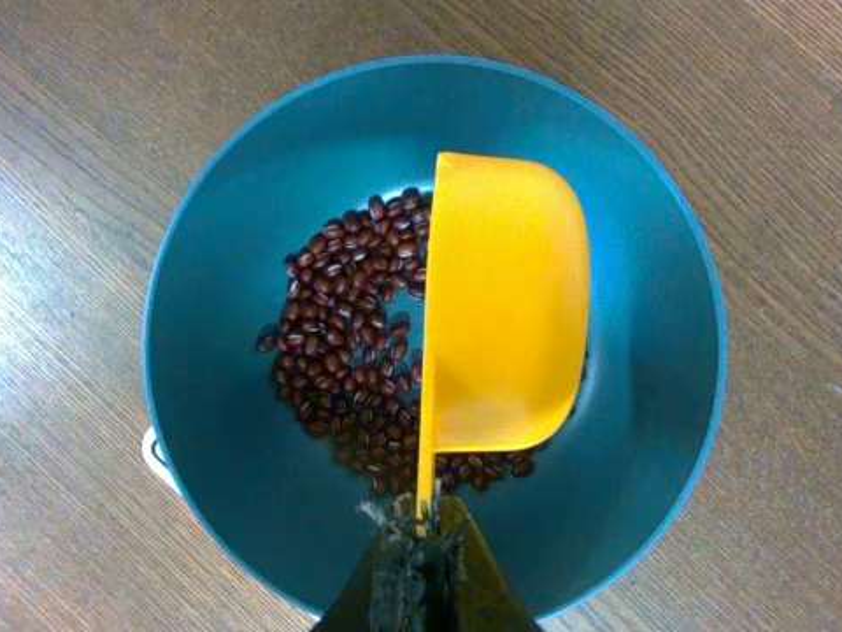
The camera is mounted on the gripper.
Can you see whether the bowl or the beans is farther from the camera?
beans
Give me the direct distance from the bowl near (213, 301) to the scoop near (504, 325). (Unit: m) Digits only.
0.121
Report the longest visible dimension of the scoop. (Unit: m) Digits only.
0.058
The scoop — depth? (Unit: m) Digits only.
0.103
